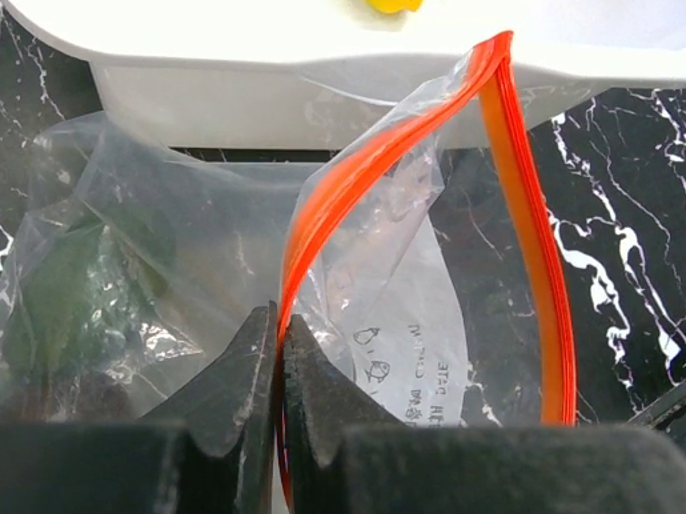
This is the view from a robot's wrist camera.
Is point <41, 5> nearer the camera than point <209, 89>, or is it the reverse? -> Point <41, 5>.
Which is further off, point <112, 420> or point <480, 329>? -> Point <480, 329>.
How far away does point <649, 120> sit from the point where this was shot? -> 45.6cm.
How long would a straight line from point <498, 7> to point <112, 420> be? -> 36.4cm.
